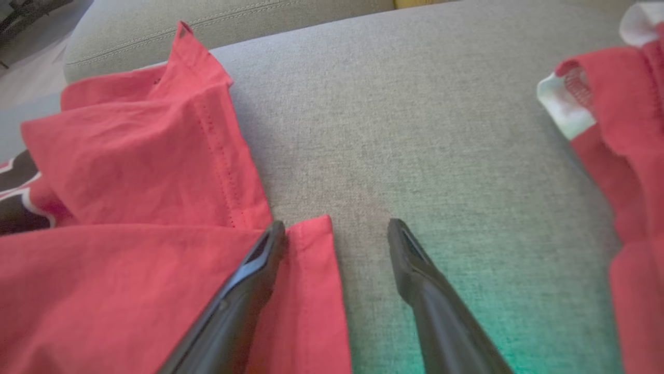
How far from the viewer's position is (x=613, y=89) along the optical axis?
8.1cm

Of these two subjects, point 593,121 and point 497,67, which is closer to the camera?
point 593,121

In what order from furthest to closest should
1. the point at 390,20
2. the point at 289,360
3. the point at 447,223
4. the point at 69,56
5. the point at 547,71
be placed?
the point at 69,56
the point at 390,20
the point at 547,71
the point at 447,223
the point at 289,360

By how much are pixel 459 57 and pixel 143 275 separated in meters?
0.194

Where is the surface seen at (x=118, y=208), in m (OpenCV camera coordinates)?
(-0.083, 0.000, 0.097)

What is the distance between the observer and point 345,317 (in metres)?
0.093

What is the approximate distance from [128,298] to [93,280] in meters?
0.015

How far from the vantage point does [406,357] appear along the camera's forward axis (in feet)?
0.277

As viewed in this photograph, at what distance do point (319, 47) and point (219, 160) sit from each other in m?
0.132

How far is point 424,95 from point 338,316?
122 millimetres

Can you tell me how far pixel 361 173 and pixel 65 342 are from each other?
0.119m

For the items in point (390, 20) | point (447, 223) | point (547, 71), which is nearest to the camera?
point (447, 223)

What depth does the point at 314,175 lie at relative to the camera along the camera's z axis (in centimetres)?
12.4

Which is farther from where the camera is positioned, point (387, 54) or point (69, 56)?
point (69, 56)

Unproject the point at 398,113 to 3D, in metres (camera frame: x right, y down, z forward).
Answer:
(0.035, -0.050, 0.135)

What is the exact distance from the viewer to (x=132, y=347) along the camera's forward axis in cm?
7.3

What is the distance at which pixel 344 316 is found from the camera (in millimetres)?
87

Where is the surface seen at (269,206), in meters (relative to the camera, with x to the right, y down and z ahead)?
(-0.029, -0.001, 0.119)

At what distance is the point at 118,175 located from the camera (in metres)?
0.097

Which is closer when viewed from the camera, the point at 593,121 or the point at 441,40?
the point at 593,121

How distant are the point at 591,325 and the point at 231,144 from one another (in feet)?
0.484

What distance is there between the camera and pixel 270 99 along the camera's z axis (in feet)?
0.524

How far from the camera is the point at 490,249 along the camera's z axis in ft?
0.314
